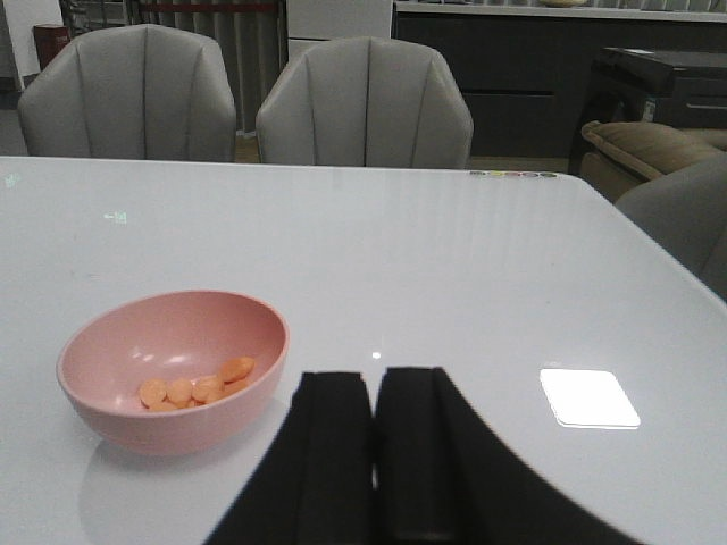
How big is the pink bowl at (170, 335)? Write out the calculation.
Physical size ~ 12.5 cm
Opposite edges: (57, 372), (280, 372)
Size in the image = 280 - 57 = 223 px
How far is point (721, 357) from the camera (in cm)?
46.2
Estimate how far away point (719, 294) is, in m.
0.703
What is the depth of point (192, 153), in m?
1.319
